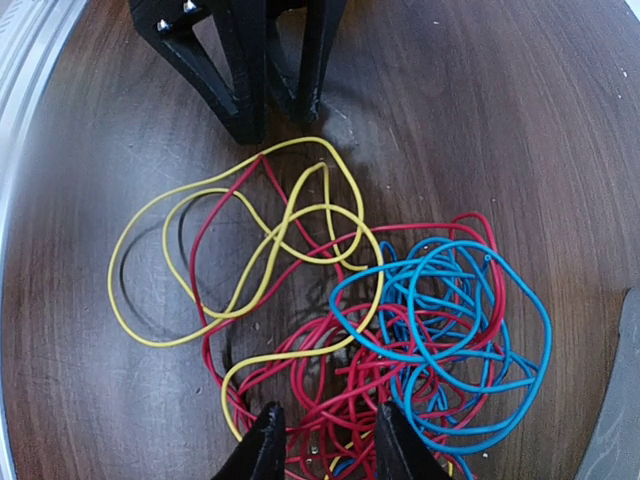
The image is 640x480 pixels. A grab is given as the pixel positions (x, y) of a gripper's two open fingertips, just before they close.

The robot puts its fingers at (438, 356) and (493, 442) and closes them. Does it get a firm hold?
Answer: No

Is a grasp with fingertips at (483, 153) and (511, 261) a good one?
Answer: No

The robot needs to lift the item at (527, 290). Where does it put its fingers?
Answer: [[470, 254], [524, 349]]

